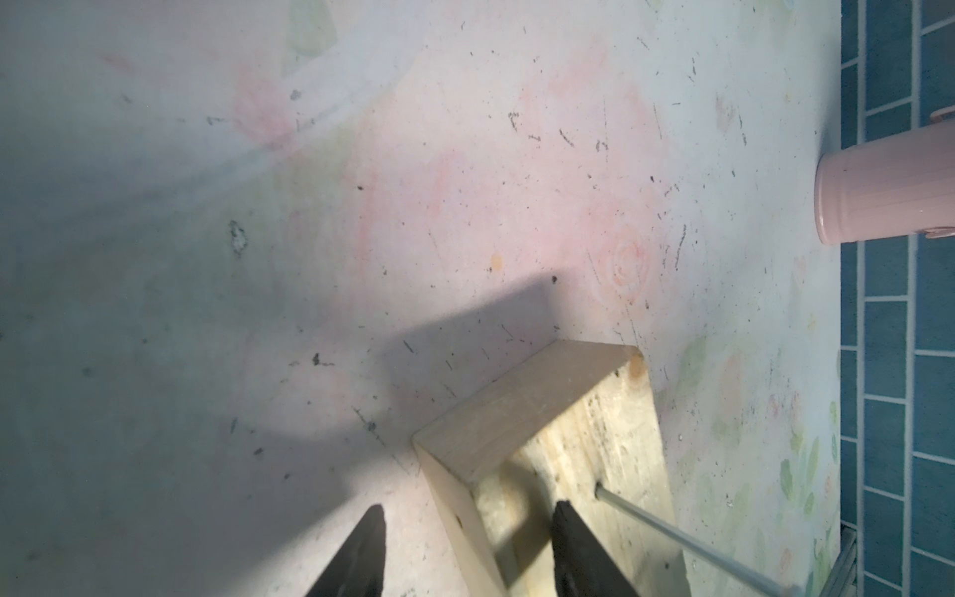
Question: Is the wooden block located at [558, 430] left or right of the gripper, and by how much?
Answer: right by 25 millimetres

Question: How far is the wooden block located at [558, 430] beyond where the jaws currently end, along the gripper axis?
Answer: roughly 8 millimetres

